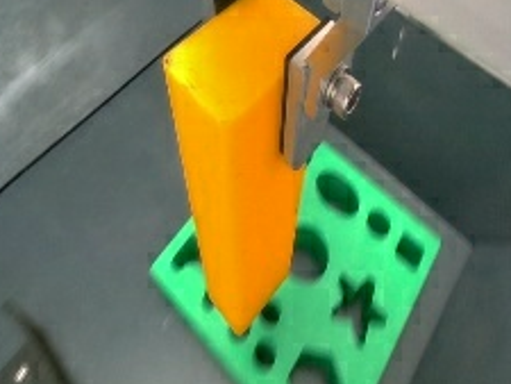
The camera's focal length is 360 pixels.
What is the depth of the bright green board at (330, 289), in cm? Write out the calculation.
Physical size ≈ 24.6 cm
Edges: (229, 371), (419, 219)
Apparent size = sqrt((419 - 229)^2 + (371 - 219)^2) = 243 px
Distance = focal length * physical size / apparent size = 360 * 24.6 / 243 = 36.4 cm
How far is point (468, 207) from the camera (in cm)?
43.2
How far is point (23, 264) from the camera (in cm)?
43.3
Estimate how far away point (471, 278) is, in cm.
41.3
